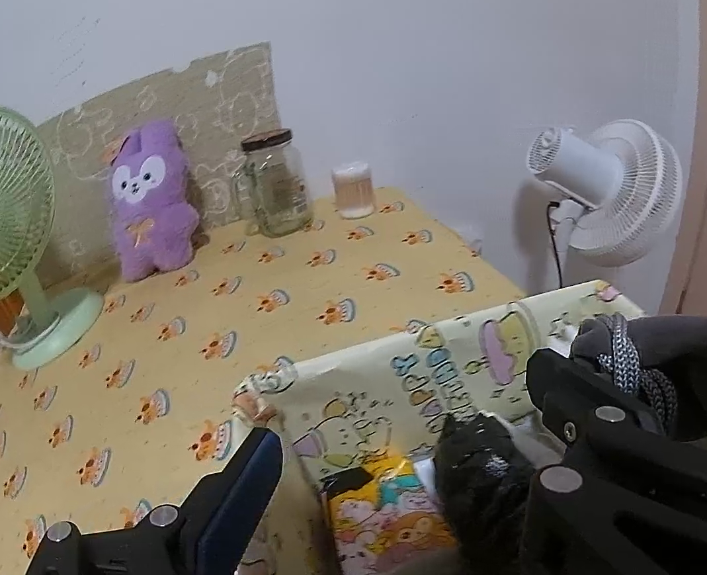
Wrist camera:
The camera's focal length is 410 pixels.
How far is the point at (408, 533) from where the picture was taken? Answer in inches.
Answer:
5.7
Looking at this photo, what's the depth of the point at (629, 435)? Answer in inches.
Answer:
2.4
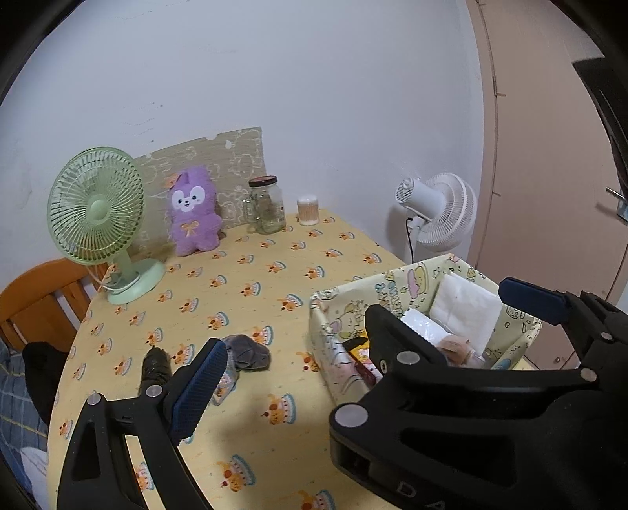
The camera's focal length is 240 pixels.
How far is the point at (390, 275) from where the picture was taken? Answer in inches.
Answer:
9.7
Looking at this photo, what's the depth of the point at (169, 148)? Answer in inches.
Answer:
19.2
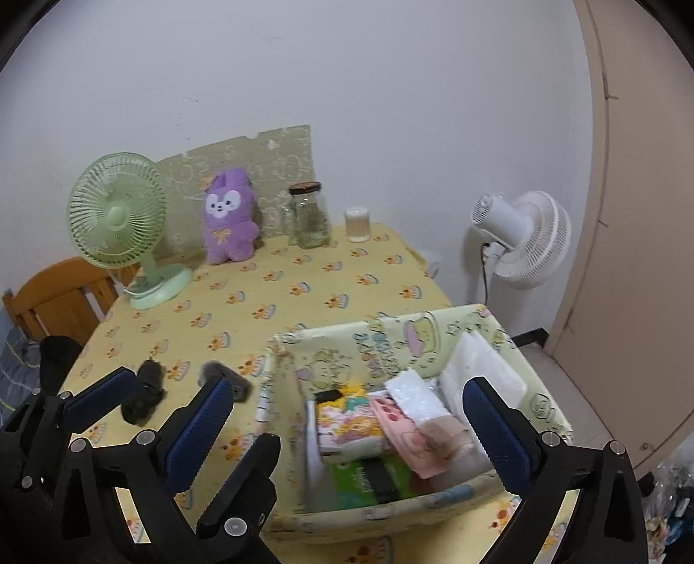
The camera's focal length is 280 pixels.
How far is the point at (333, 517) from where the picture was taken? Answer in inches.
Answer:
3.8
Looking at this photo, what's the depth of the point at (274, 193)? Answer in inches.
Answer:
26.0
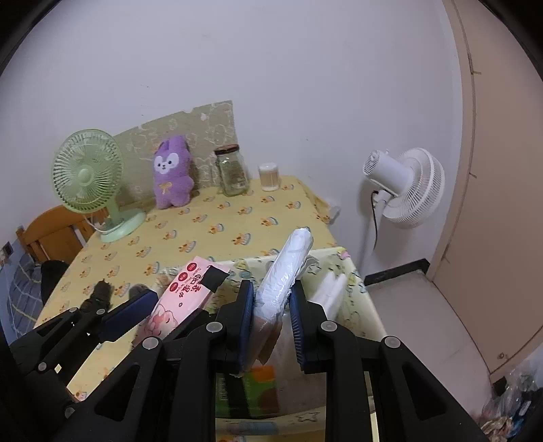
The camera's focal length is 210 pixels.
How far is the point at (314, 219) from where the picture was taken? Answer in inches.
Answer:
17.1
Looking at this photo, what's the depth of the point at (415, 254)? Answer in inches.
Answer:
40.6
